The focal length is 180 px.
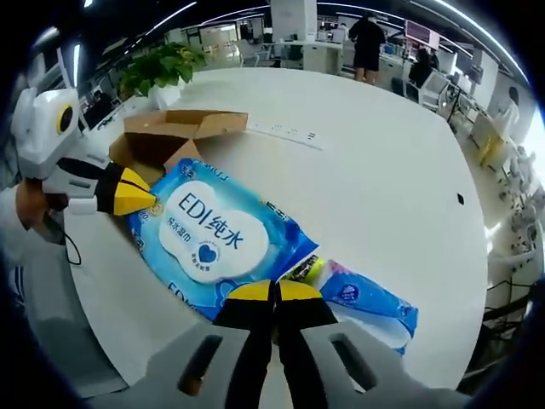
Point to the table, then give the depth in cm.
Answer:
(383, 169), 29.0 cm

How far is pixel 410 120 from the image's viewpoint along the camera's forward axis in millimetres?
414

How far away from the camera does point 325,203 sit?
0.26 meters

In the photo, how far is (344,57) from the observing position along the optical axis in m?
1.93

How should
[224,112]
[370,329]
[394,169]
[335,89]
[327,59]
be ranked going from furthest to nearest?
[327,59] → [335,89] → [224,112] → [394,169] → [370,329]

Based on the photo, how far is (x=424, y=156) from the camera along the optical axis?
1.026 feet

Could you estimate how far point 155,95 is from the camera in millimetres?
528

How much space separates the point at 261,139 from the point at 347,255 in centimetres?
27.9

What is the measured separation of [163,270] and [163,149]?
0.840 ft

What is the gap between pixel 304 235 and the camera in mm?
132

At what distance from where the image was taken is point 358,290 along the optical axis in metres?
0.14

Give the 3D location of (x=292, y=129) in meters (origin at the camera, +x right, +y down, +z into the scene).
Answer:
(0.041, -0.159, 0.375)

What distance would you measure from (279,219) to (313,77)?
75.3 centimetres

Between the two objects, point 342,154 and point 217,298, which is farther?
point 342,154

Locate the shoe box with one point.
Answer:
(166, 131)

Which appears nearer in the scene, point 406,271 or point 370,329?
point 370,329

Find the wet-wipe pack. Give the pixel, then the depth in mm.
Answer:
[218,239], 138 mm

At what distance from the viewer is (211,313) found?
0.11m

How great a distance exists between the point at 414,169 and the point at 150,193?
1.467 feet

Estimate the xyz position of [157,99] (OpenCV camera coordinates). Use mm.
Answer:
(-490, -431, 545)
